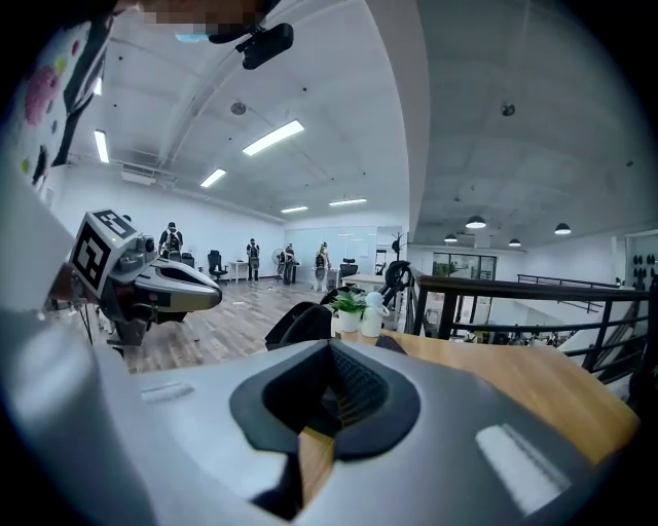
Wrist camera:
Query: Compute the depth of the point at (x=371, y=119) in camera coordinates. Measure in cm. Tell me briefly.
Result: In camera coordinates, the point at (x=371, y=119) has a depth of 231.9 cm.
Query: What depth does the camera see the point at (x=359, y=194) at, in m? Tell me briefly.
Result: In this image, the depth of the point at (x=359, y=194) is roughly 5.548 m.
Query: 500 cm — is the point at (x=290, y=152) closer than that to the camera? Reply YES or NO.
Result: YES
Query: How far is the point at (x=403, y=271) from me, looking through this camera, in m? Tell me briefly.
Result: The depth of the point at (x=403, y=271) is 0.951 m.
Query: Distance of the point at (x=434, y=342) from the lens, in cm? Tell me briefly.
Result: Seen from the camera, the point at (x=434, y=342) lies at a depth of 57.8 cm.
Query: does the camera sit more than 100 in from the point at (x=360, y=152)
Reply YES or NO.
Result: YES
